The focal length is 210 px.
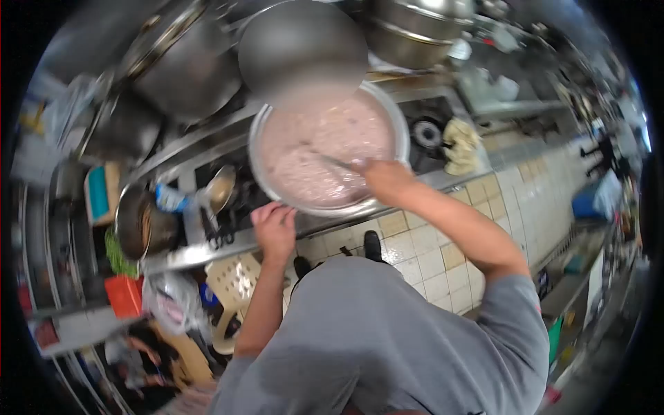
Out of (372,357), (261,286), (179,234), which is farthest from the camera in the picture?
(179,234)

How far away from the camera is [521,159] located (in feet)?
5.629

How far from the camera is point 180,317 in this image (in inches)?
38.61

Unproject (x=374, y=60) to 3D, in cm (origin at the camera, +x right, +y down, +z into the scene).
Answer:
(15.3, -55.7, 66.4)

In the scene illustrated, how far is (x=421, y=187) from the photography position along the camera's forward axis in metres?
0.359

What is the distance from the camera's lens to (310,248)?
1588 millimetres

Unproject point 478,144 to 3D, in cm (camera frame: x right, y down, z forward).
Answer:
(60.7, -26.0, 71.9)

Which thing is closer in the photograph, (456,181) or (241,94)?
(241,94)

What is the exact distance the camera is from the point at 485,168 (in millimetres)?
748

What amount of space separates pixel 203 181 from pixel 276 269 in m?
0.573

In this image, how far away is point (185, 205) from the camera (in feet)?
2.397

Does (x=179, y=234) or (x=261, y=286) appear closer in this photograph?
(x=261, y=286)

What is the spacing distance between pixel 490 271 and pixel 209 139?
1.006m

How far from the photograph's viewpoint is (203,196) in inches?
25.39

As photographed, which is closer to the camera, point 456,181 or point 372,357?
point 372,357

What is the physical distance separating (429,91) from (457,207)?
2.292ft

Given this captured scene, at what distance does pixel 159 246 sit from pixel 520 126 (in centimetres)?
329.3

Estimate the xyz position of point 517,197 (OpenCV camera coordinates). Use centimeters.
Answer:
(200.5, -9.8, 167.0)

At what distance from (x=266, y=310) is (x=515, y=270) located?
0.521 metres

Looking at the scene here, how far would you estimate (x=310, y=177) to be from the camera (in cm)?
58.4

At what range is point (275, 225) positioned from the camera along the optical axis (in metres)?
0.468

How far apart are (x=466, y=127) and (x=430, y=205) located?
62.0cm

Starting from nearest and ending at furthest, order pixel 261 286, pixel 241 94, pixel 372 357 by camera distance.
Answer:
pixel 372 357, pixel 261 286, pixel 241 94
